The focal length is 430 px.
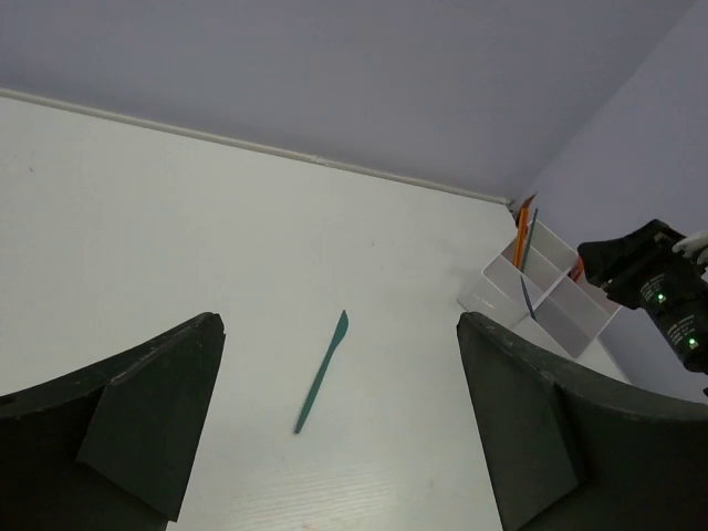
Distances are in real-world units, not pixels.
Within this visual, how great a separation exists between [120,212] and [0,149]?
159 millimetres

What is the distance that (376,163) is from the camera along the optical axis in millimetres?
897

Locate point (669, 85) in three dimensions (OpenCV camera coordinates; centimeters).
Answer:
(59.4, -35.3, 81.3)

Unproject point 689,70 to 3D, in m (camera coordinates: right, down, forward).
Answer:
(0.610, -0.370, 0.787)

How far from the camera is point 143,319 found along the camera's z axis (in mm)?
449

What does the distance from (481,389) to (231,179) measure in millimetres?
613

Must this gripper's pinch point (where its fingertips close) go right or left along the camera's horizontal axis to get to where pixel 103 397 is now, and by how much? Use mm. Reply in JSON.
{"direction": "left", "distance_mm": 42}

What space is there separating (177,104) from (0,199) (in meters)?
0.314

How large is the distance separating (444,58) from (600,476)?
80.6 centimetres

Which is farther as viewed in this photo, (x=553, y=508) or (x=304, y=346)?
(x=304, y=346)

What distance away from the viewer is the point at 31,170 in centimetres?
51.8

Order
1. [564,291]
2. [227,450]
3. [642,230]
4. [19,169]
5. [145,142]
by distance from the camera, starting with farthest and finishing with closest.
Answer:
[564,291] → [145,142] → [19,169] → [642,230] → [227,450]

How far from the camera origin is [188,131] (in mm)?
711

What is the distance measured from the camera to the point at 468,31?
2.375ft

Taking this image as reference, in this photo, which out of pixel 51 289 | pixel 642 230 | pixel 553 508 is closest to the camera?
pixel 553 508

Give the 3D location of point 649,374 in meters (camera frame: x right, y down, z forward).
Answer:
(0.552, 0.194, 0.808)

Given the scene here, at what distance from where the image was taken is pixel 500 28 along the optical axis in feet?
2.409

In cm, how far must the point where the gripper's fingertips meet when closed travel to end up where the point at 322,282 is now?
45.4

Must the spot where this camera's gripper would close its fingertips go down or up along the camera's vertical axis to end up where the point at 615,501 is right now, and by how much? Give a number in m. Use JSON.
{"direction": "down", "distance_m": 0.018}

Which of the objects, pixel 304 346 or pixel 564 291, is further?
pixel 564 291

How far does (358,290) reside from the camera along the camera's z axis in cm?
62.3

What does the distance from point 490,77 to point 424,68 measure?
0.141m

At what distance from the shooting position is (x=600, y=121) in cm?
92.9

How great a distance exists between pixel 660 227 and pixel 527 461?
1.534ft

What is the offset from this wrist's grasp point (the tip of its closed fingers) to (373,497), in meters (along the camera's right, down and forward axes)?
(0.022, 0.209, 0.279)

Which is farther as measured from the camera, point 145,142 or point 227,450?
point 145,142

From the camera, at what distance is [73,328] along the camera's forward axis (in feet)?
1.353
